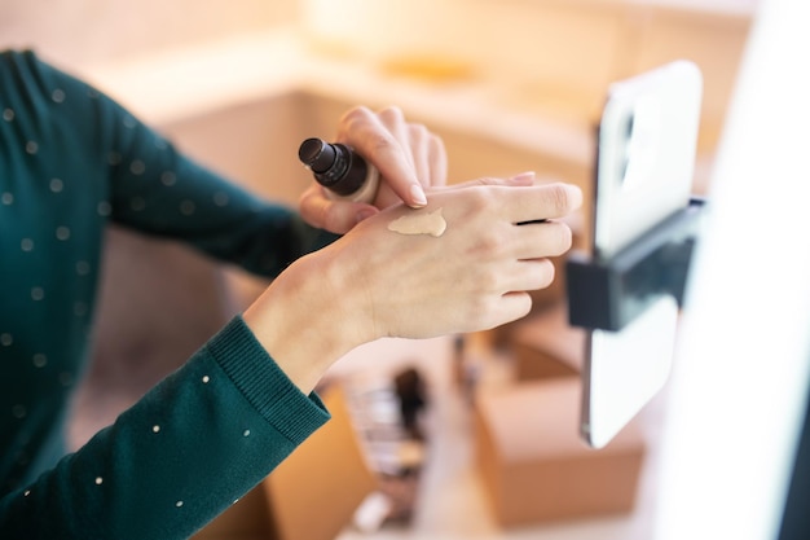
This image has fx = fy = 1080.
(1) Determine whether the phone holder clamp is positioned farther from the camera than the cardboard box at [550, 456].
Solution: No.
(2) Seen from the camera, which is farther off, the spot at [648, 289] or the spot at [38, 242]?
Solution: The spot at [38, 242].
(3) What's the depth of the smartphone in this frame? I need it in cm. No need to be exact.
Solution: 47 centimeters.
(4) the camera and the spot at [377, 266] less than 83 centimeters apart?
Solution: Yes.
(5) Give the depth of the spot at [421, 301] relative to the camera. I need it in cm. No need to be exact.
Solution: 47 centimeters.
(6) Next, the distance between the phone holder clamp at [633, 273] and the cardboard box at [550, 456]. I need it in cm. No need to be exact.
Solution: 25 centimeters.
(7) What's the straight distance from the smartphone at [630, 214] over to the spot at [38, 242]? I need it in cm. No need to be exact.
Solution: 41 centimeters.
